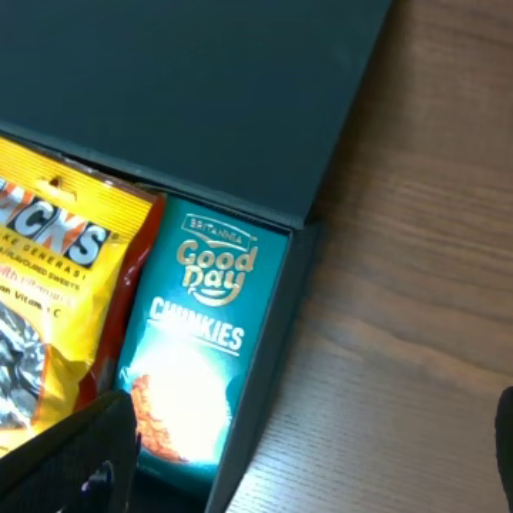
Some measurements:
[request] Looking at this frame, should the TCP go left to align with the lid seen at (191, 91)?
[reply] yes
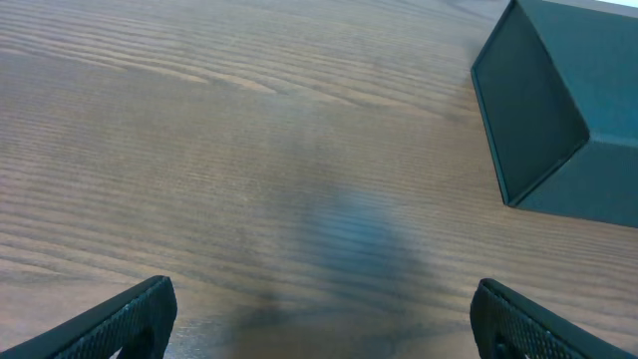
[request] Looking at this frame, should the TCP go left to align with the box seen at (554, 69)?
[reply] no
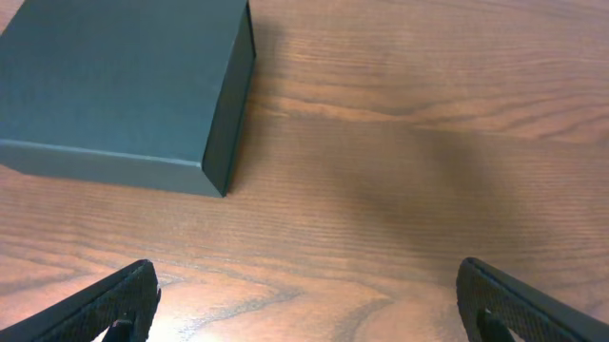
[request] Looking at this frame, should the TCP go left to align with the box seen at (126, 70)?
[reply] yes
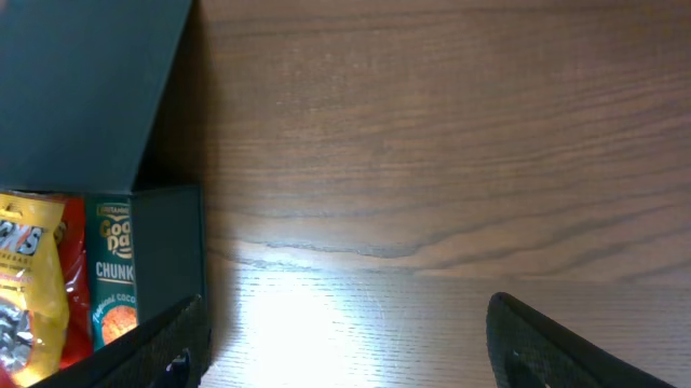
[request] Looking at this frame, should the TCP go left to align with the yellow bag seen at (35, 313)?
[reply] yes
